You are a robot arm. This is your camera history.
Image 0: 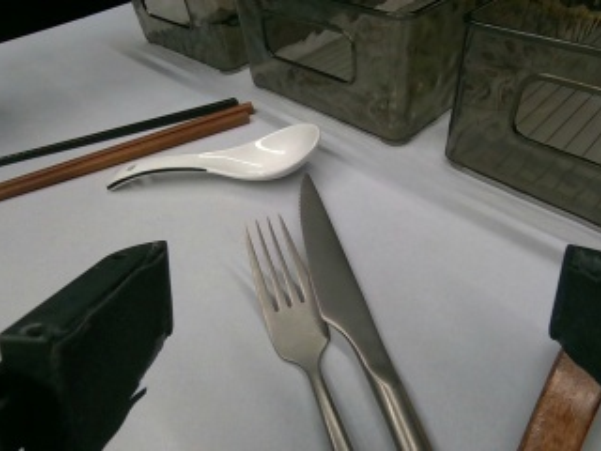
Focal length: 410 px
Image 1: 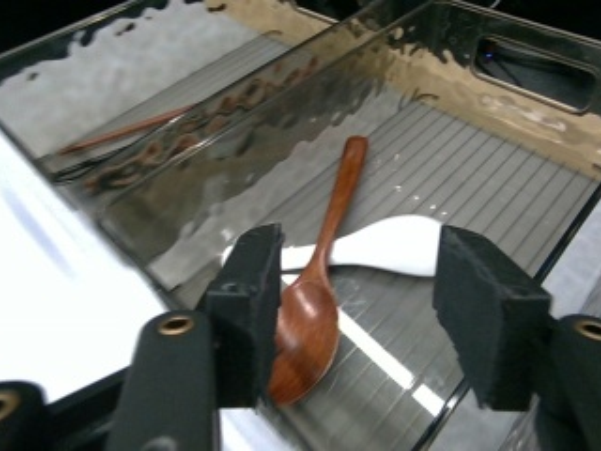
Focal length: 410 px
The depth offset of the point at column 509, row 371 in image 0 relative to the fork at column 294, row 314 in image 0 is -2.8 cm.
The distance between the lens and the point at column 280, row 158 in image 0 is 22.9 cm.
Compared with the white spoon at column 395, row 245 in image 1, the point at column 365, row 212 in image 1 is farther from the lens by 3.5 cm.
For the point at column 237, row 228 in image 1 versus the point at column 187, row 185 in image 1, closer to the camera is the point at column 187, row 185 in image 1.
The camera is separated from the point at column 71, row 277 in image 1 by 25.2 cm.
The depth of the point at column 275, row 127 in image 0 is 28.1 cm.
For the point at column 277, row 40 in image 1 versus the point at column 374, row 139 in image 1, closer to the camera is the point at column 374, row 139 in image 1.
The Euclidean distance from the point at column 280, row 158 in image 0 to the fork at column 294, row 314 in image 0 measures 9.5 cm.
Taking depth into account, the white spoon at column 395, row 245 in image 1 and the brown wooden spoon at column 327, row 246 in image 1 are 3.7 cm apart.
